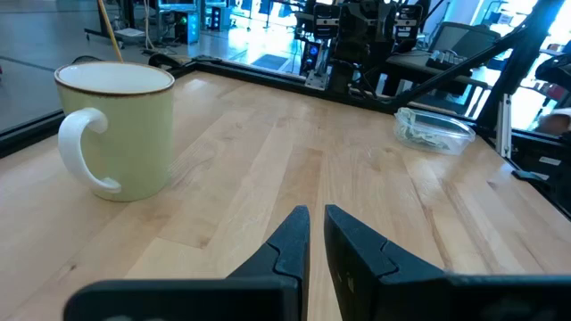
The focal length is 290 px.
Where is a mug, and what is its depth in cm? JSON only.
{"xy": [117, 129], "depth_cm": 25.2}
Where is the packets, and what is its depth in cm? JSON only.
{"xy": [427, 134], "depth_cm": 56.1}
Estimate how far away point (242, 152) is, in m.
0.439
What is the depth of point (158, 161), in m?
0.300
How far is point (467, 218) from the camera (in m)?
0.393
